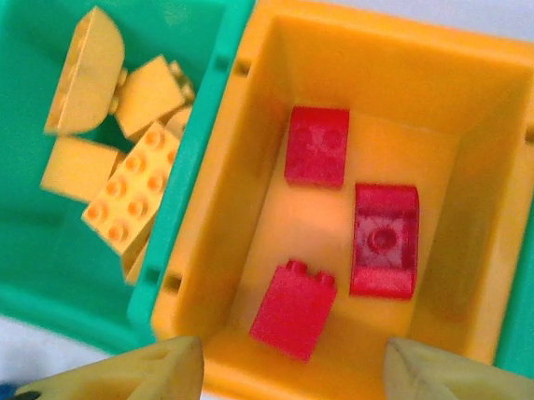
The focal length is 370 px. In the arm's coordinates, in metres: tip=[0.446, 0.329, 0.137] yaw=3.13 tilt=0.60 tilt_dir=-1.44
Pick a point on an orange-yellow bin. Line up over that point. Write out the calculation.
Orange-yellow bin: pixel (477, 186)
Going straight down, the gripper lands at: (310, 315)
Error right in the picture ≈ 0.073 m
Error up in the picture ≈ 0.057 m
Picture right, in the arm's axes = (cos(yaw), sin(yaw)) = (cos(3.13), sin(3.13)) = (-1.000, 0.012)
Picture up, in the arm's axes = (-sin(yaw), cos(yaw)) = (-0.012, -1.000)
Move = error right · picture right + error up · picture up = 0.073 · (-1.000, 0.012) + 0.057 · (-0.012, -1.000) = (-0.074, -0.056) m
New position = tip + move = (0.446, 0.329) + (-0.074, -0.056) = (0.372, 0.273) m
Distance to move = √((-0.074)² + (-0.056)²) = 0.093 m
Lined up before moving (within 0.02 m)? 0.093 ≥ 0.02, so no
